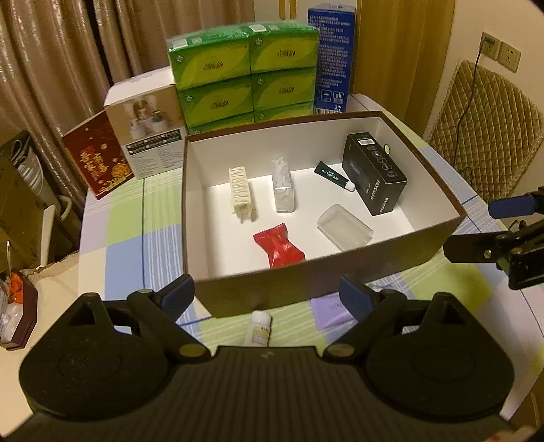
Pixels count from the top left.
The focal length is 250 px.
<question>How far away does the black carton at pixel x=374, y=173 sit from the point where this was shot, in millimeters?</question>
<answer>362</answer>
<question>i need the depth for the green tube at pixel x=335, y=177
[millimeters]</question>
<answer>441</answer>
<question>Guess how far the red box at pixel x=98, y=160 is from the lens. [millimeters]</question>
<answer>397</answer>
<question>distance from camera to the cream hair clip at pixel x=241, y=190, in millimeters?</question>
<answer>387</answer>
<question>Please tell me the depth of the red packet at pixel x=279, y=248 as seen from the camera. [millimeters]</question>
<answer>342</answer>
<question>What depth does the camera see the open brown box at pixel x=299, y=287 at, in millimeters?</question>
<answer>275</answer>
<question>How far from the camera would you say the checked tablecloth at pixel x=125, y=245 is, in millimeters?</question>
<answer>385</answer>
<question>which of the purple packet at pixel x=332, y=309 and the white product box at pixel x=149, y=136 does the camera see from farther away</question>
<answer>white product box</answer>
